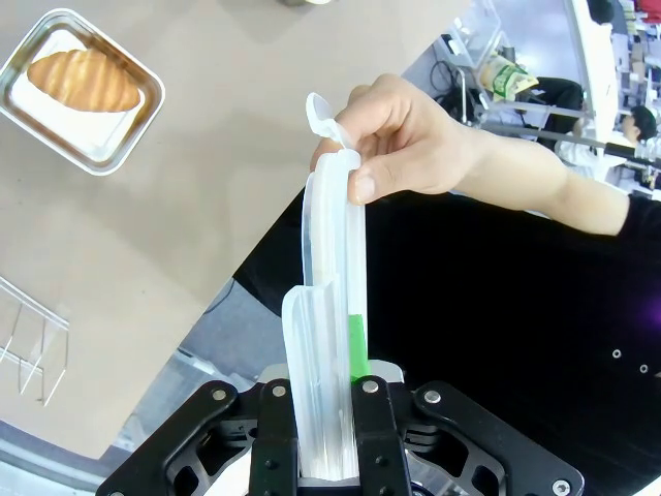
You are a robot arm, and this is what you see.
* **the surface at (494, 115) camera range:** 2.21 meters.
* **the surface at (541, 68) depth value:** 2.35 meters.
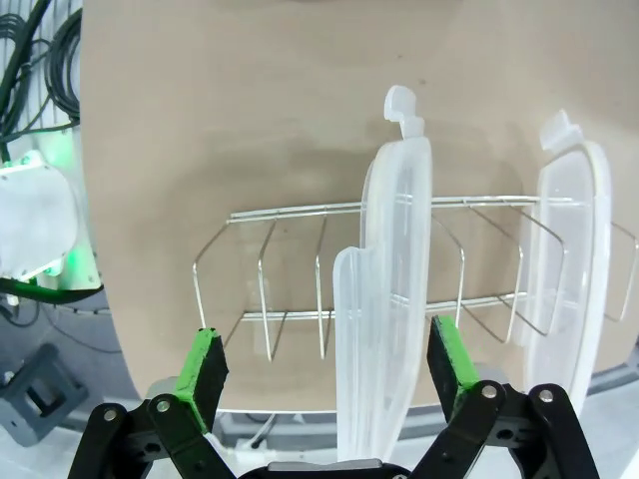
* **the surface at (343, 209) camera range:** 0.28 meters.
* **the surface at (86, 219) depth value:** 0.43 meters.
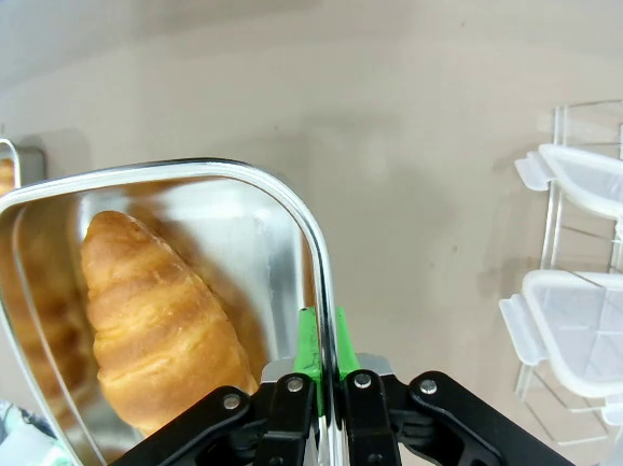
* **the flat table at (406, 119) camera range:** 0.33 meters.
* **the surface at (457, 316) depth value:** 0.36 meters.
